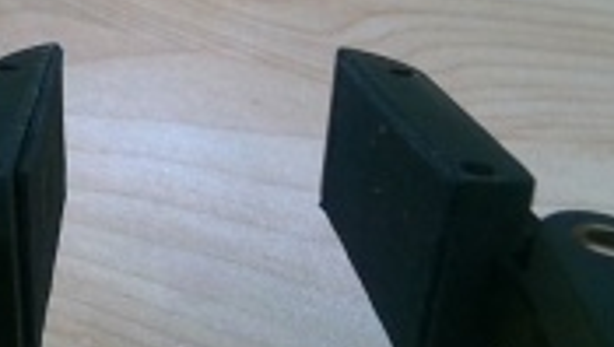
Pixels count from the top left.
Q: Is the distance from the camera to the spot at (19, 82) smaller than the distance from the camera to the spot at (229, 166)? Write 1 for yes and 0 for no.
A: 1
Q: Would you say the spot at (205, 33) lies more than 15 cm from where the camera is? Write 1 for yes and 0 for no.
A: 1
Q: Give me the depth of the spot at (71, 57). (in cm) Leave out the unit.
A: 19.7
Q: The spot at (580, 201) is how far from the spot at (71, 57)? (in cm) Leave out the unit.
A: 12.5
